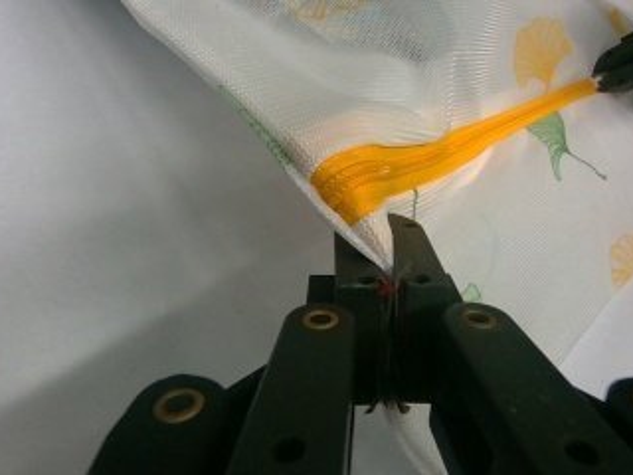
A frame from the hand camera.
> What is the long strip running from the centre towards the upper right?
An orange zipper
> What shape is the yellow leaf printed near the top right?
The yellow leaf is shaped like a fan.
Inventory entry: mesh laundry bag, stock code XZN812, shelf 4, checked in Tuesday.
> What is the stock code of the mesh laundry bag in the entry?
XZN812
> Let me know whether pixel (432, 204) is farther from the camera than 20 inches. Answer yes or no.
No
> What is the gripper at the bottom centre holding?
The corner of some white mesh fabric
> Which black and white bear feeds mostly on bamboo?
The giant panda
